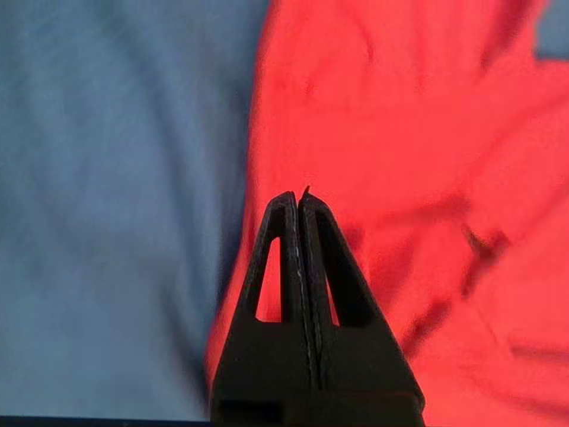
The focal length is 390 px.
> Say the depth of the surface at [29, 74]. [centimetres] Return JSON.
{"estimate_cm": 19.2}
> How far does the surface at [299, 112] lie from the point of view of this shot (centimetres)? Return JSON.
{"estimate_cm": 23.1}
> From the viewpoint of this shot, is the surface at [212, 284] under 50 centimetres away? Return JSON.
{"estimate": true}
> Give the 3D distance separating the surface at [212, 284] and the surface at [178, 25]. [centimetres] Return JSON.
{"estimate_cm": 14.5}
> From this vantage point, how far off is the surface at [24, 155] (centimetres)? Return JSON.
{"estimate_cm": 19.7}
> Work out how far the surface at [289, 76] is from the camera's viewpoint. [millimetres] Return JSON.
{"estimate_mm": 227}
